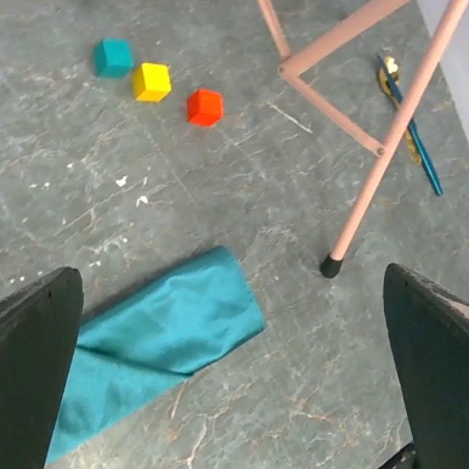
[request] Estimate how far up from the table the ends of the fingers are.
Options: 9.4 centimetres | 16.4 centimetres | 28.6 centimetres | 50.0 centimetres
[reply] 28.6 centimetres
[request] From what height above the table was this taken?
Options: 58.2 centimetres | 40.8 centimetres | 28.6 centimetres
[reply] 40.8 centimetres
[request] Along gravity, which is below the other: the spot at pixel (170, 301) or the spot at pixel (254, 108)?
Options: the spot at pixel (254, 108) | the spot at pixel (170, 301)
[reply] the spot at pixel (254, 108)
